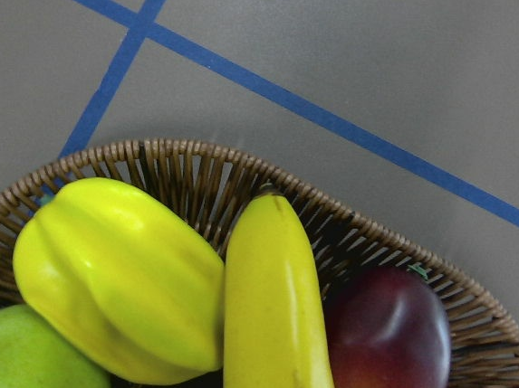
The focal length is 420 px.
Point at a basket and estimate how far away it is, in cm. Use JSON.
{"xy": [205, 180], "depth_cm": 19.2}
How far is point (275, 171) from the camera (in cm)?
18.3
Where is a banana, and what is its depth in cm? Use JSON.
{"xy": [275, 338], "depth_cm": 12.5}
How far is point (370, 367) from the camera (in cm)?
15.0
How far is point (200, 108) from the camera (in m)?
0.23
